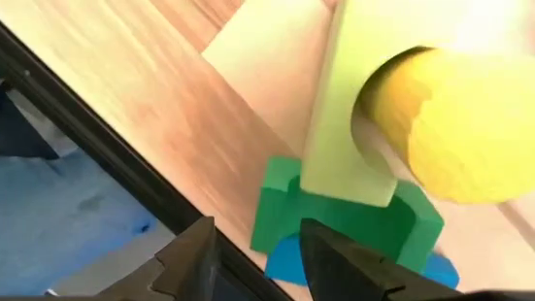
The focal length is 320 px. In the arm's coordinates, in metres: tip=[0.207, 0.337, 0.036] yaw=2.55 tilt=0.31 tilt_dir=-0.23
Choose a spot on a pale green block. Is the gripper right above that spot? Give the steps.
Pale green block: pixel (347, 107)
Going straight down, the gripper lands at: (264, 217)
Gap right in the image ≈ 0.021 m
Gap up in the image ≈ 0.043 m
Image right, in the arm's axes = (cos(yaw), sin(yaw)) = (cos(2.55), sin(2.55)) = (-0.830, 0.558)
Image up, in the arm's axes = (-sin(yaw), cos(yaw)) = (-0.558, -0.830)
Move = gap right × image right + gap up × image up = 0.021 × (-0.830, 0.558) + 0.043 × (-0.558, -0.830) = (-0.041, -0.024) m
Target = tip + move = (0.207, 0.337) + (-0.041, -0.024) = (0.166, 0.313) m
Distance to move = √((-0.041)² + (-0.024)²) = 0.048 m
Lined up (within 0.02 m)? 0.048 ≥ 0.02, so no
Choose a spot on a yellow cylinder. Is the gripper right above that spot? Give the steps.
Yellow cylinder: pixel (457, 116)
Going straight down, the gripper lands at: (264, 217)
Gap right in the image ≈ 0.039 m
Gap up in the image ≈ 0.050 m
Image right, in the arm's axes = (cos(yaw), sin(yaw)) = (cos(2.55), sin(2.55)) = (-0.830, 0.558)
Image up, in the arm's axes = (-sin(yaw), cos(yaw)) = (-0.558, -0.830)
Move = gap right × image right + gap up × image up = 0.039 × (-0.830, 0.558) + 0.050 × (-0.558, -0.830) = (-0.060, -0.020) m
Target = tip + move = (0.207, 0.337) + (-0.060, -0.020) = (0.147, 0.317) m
Distance to move = √((-0.060)² + (-0.020)²) = 0.063 m
Lined up (within 0.02 m)? 0.063 ≥ 0.02, so no
